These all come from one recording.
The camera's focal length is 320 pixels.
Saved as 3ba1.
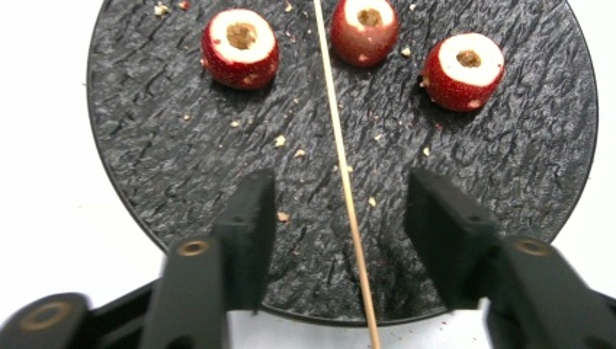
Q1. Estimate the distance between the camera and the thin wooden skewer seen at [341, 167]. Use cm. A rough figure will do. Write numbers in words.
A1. thirteen centimetres

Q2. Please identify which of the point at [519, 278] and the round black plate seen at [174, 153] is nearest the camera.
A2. the point at [519, 278]

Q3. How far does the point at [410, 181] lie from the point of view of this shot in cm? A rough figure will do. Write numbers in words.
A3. nine centimetres

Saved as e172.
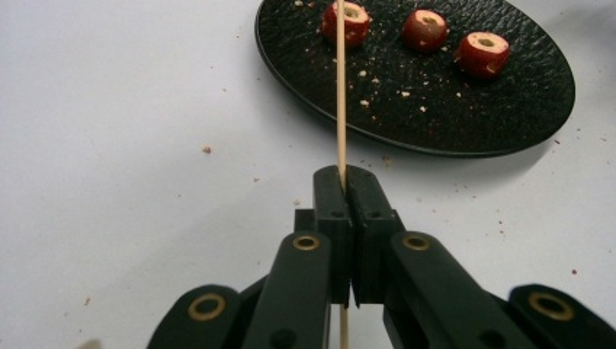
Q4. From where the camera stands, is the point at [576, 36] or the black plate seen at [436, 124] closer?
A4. the black plate seen at [436, 124]

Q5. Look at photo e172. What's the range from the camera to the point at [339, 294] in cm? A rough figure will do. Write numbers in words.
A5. eight centimetres

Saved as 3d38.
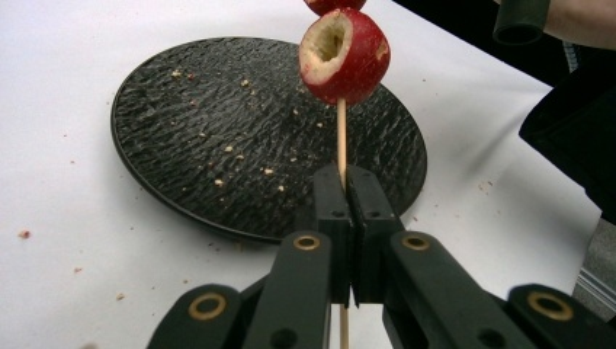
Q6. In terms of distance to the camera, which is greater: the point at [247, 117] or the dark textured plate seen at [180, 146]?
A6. the point at [247, 117]

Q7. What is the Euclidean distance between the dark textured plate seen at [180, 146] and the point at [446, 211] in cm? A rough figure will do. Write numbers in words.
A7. eighteen centimetres

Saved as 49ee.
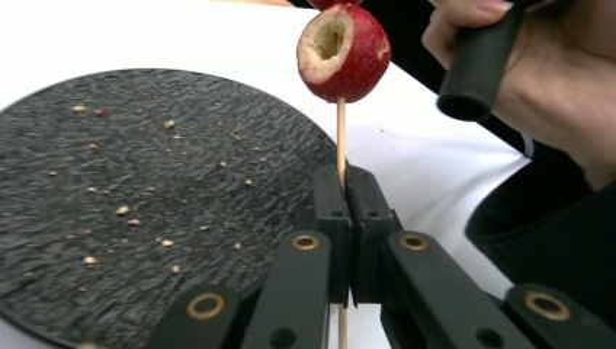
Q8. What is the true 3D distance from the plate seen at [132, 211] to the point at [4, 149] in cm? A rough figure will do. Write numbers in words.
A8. seven centimetres

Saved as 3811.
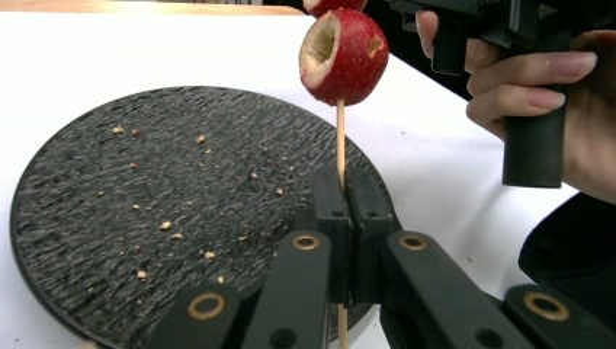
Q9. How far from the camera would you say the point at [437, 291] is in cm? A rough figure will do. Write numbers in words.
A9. six centimetres

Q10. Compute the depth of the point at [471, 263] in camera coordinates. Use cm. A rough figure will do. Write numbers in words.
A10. twenty-three centimetres

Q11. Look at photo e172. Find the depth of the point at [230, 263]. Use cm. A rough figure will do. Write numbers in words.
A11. fourteen centimetres

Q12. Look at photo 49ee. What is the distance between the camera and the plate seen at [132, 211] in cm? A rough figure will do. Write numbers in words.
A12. sixteen centimetres

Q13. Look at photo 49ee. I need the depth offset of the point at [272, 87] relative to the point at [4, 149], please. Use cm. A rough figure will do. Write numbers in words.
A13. seventeen centimetres

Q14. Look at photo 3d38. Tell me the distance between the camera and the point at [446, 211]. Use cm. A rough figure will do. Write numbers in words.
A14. twenty-two centimetres

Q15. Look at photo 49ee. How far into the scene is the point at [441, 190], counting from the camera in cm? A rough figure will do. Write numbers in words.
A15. thirty centimetres

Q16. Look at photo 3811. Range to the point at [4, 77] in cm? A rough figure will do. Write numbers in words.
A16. twenty-three centimetres

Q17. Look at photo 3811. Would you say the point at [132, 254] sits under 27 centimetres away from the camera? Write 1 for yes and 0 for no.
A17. 1

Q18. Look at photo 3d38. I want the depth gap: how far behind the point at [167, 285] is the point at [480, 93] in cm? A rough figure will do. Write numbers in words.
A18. twenty-two centimetres

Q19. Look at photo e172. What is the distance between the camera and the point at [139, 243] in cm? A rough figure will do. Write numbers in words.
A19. fourteen centimetres

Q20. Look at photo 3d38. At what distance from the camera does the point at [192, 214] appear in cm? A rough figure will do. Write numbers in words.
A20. fifteen centimetres

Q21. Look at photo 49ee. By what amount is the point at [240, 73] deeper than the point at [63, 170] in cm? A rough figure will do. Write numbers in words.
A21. sixteen centimetres

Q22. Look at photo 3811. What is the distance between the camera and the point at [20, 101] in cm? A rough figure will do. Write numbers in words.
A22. twenty-two centimetres

